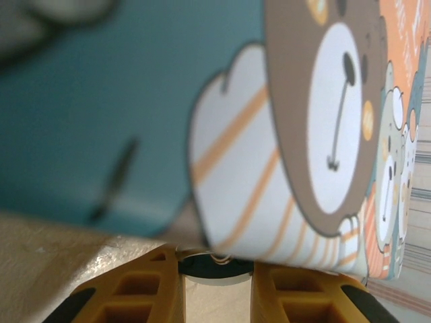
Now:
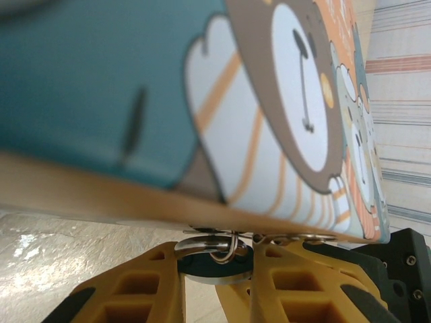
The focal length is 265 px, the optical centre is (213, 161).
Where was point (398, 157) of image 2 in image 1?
[430, 137]
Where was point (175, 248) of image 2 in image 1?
on the gripper
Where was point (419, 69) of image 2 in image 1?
out of view
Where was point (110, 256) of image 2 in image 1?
hidden
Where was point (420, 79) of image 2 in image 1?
out of view
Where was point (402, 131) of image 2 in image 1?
out of view
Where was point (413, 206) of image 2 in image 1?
out of view
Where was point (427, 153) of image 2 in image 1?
out of view
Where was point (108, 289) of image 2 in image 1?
on the gripper
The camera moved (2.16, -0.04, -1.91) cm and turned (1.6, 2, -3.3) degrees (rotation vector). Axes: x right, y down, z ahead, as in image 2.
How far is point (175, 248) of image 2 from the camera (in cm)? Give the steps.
In image 1: it moves with the camera, so can't triangulate
Depth by eye ≈ 8.2 cm
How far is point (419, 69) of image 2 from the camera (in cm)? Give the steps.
In image 1: out of view, so can't triangulate
Depth by eye ≈ 51.5 cm
